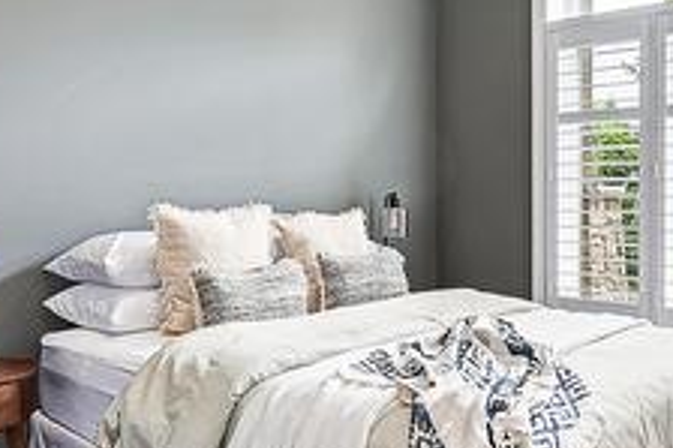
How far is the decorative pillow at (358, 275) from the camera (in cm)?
308.4
